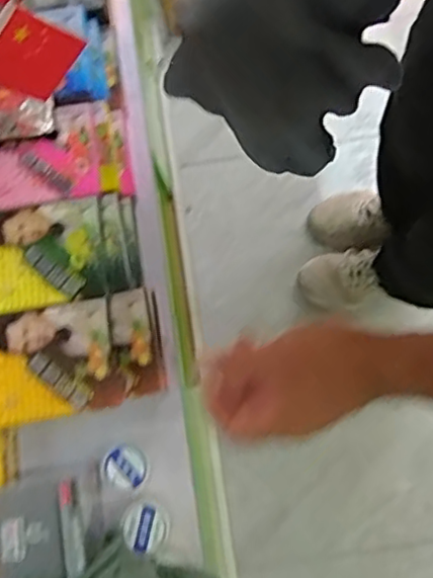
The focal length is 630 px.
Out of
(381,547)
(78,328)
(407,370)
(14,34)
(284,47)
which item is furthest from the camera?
(381,547)

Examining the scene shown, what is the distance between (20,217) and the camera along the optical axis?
0.658 meters

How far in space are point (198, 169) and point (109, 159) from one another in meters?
0.662

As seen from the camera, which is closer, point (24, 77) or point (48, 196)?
point (24, 77)

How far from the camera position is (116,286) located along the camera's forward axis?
67.0cm

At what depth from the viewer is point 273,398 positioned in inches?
18.14

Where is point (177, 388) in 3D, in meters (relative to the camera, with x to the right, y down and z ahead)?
(-0.042, 0.102, 0.711)

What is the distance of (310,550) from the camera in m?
1.236

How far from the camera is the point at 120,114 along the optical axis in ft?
2.388

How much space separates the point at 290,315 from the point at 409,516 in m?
0.424

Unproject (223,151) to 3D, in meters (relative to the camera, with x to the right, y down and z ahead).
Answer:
(0.014, -0.309, 1.371)

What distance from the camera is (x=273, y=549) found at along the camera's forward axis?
4.126ft

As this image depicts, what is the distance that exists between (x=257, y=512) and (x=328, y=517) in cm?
12.9

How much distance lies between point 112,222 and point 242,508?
76.0 centimetres

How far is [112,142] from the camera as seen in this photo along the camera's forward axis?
2.340 ft

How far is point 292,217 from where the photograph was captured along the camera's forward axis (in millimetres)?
1329

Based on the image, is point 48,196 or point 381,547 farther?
point 381,547

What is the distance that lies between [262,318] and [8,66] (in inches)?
33.71

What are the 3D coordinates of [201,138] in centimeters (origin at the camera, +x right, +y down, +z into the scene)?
(-3.3, -33.7, 136.0)

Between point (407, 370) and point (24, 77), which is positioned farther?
point (24, 77)

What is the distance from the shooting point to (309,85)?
0.479 meters

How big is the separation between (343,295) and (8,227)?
0.726 meters

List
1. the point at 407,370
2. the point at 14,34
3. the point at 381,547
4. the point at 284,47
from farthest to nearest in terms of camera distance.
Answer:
the point at 381,547, the point at 14,34, the point at 284,47, the point at 407,370
